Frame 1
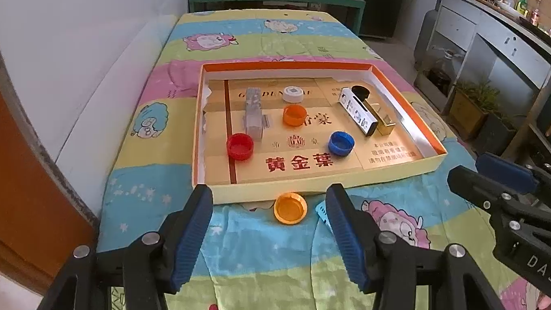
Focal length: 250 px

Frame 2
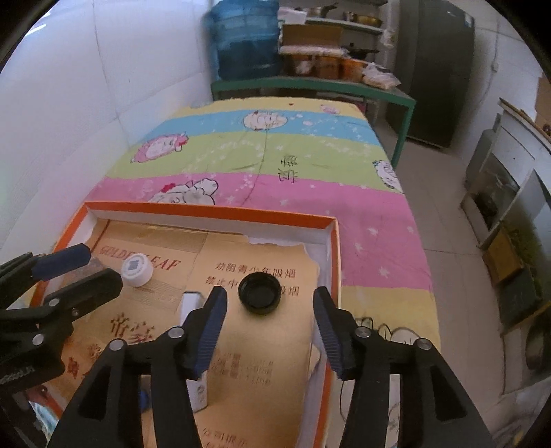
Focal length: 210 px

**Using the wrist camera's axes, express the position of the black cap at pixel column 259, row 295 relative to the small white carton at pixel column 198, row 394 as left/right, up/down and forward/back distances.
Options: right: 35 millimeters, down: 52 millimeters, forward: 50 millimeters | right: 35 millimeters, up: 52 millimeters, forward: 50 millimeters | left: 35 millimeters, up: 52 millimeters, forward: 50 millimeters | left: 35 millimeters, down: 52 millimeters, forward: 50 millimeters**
right: 35 millimeters, up: 52 millimeters, forward: 50 millimeters

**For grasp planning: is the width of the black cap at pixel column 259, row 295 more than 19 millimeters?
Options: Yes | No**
Yes

